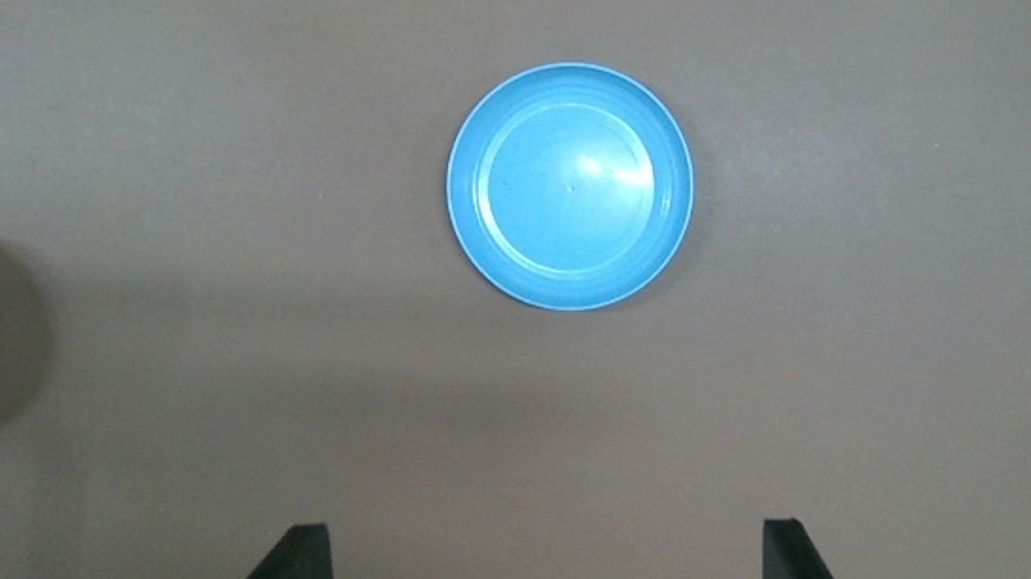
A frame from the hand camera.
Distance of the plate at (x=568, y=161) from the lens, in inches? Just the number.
23.5
